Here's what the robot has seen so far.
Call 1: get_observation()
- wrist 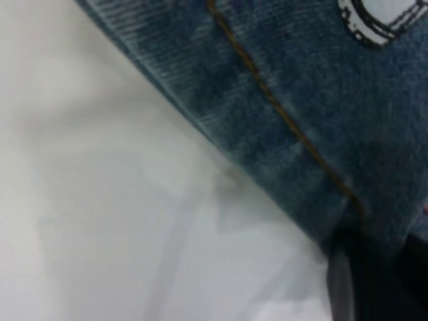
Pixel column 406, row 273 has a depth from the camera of 101 mm.
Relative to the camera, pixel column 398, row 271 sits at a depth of 103 mm.
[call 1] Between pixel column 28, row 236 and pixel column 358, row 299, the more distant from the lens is pixel column 28, row 236.
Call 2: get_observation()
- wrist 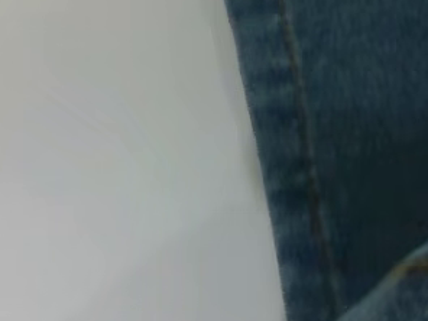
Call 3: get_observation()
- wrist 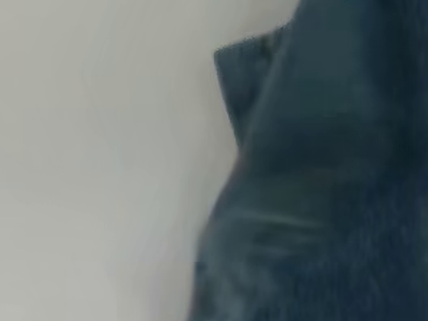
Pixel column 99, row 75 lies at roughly 285 mm from the camera.
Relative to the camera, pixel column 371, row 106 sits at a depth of 253 mm.
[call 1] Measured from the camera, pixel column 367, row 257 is 106 mm away.
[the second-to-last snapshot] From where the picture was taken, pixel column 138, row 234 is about 274 mm away.
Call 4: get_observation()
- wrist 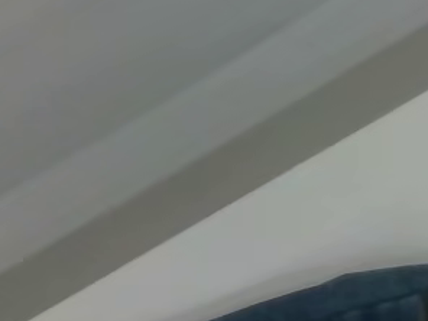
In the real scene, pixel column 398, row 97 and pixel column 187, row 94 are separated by 124 mm, point to point.
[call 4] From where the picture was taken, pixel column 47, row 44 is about 428 mm away.
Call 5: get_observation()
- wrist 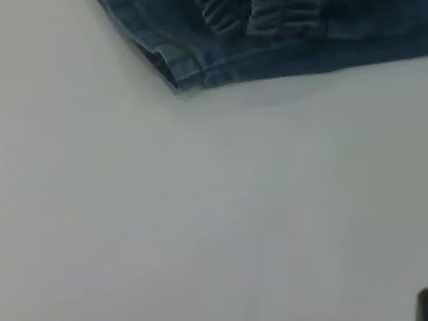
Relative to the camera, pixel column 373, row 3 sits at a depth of 486 mm.
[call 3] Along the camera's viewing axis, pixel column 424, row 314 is 245 mm out.
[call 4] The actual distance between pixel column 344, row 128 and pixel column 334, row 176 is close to 34 mm.
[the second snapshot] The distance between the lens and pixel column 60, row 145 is 283 mm.
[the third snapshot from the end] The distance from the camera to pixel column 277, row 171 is 258 mm.
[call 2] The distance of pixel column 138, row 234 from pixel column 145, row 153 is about 25 mm.
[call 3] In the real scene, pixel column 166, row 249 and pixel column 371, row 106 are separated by 76 mm, point to point.
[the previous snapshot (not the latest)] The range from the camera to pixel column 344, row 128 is 509 mm.
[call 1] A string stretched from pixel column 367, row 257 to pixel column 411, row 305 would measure 20 mm.
